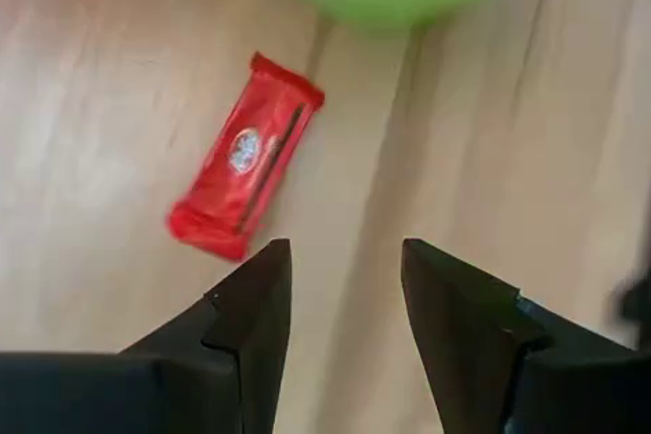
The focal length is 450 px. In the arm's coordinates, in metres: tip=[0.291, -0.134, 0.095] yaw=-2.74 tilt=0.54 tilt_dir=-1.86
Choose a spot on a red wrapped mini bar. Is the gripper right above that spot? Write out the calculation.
Red wrapped mini bar: pixel (245, 156)
Going straight down, the gripper lands at: (249, 244)
Offset right in the picture ≈ -0.002 m
Offset up in the picture ≈ 0.040 m
Picture right, in the arm's axes = (cos(yaw), sin(yaw)) = (cos(-2.74), sin(-2.74)) = (-0.920, -0.391)
Picture up, in the arm's axes = (-sin(yaw), cos(yaw)) = (0.391, -0.920)
Move = offset right × picture right + offset up × picture up = -0.002 × (-0.920, -0.391) + 0.040 × (0.391, -0.920) = (0.017, -0.036) m
Goal = tip + move = (0.291, -0.134) + (0.017, -0.036) = (0.308, -0.170) m
Distance to move = √(0.017² + (-0.036)²) = 0.040 m
Lined up (within 0.02 m)? 0.040 ≥ 0.02, so no
